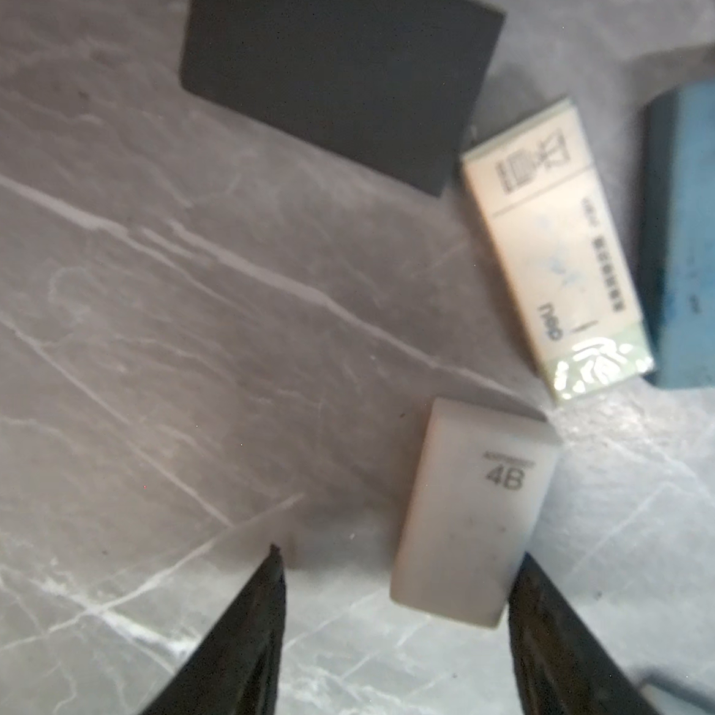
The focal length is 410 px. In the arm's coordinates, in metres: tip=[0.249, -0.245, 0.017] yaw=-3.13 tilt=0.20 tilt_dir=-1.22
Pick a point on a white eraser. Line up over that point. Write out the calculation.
White eraser: at (474, 516)
Spot straight below the gripper: (399, 576)
Error right in the image: about 0.015 m
Error up in the image: about 0.022 m
Image right, in the arm's axes = (cos(yaw), sin(yaw)) = (cos(-3.13), sin(-3.13)) = (-1.000, -0.012)
Image up, in the arm's axes = (-sin(yaw), cos(yaw)) = (0.012, -1.000)
Move = error right * image right + error up * image up = 0.015 * (-1.000, -0.012) + 0.022 * (0.012, -1.000) = (-0.015, -0.022) m
New position = tip + move = (0.249, -0.245) + (-0.015, -0.022) = (0.234, -0.267) m
Distance to move = sqrt((-0.015)^2 + (-0.022)^2) = 0.027 m
Already lined up (within 0.02 m)? 0.027 >= 0.02, so no
